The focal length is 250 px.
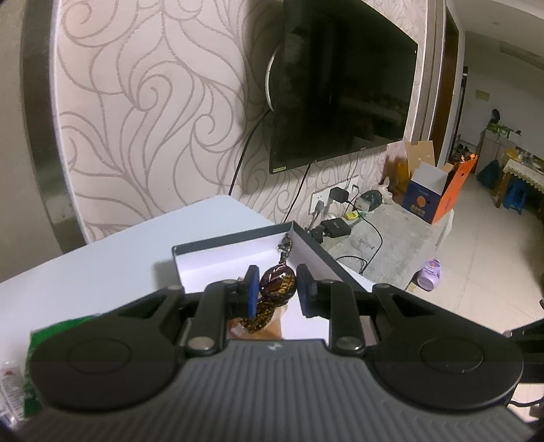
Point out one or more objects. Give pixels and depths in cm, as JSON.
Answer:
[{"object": "dark-rimmed white box", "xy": [235, 253], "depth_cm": 32.2}, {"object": "purple bottle", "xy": [430, 275], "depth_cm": 138.1}, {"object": "table", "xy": [102, 258], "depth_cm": 29.5}, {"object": "wall-mounted TV", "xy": [340, 88], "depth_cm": 65.0}]

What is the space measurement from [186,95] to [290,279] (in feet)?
1.529

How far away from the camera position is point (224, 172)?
2.002ft

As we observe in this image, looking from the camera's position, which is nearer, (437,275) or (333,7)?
(333,7)

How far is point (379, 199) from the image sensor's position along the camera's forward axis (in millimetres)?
1238

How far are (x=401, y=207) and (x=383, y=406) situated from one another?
138.5cm

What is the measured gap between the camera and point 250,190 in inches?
27.49

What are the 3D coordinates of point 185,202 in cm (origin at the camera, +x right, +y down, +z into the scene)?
(-21.5, -1.6, 56.7)

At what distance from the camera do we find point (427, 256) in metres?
1.199

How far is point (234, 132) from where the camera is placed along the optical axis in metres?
0.577

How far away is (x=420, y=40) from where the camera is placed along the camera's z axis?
1116mm

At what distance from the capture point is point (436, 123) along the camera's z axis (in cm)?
237.3

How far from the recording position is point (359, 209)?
3.928ft

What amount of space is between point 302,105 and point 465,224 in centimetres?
260.9

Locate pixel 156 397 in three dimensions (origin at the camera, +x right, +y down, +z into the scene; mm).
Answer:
(-26, 40, 38)

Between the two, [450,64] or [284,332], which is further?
[450,64]

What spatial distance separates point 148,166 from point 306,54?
433mm
